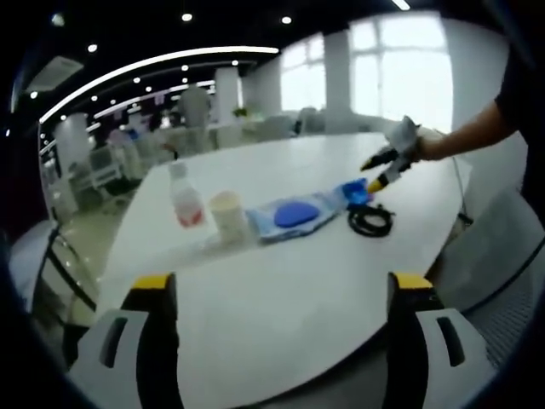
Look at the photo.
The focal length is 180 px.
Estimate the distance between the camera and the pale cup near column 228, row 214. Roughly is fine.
31 cm

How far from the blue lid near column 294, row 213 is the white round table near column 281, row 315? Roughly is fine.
24 cm

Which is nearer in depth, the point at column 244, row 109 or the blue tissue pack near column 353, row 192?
The blue tissue pack near column 353, row 192

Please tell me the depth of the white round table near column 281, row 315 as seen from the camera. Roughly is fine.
21 cm

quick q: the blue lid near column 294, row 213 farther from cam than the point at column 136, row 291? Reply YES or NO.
YES

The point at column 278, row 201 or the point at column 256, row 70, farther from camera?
The point at column 256, row 70

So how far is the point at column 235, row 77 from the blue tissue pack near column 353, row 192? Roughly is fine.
602 cm

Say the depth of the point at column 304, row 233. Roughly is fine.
36 cm

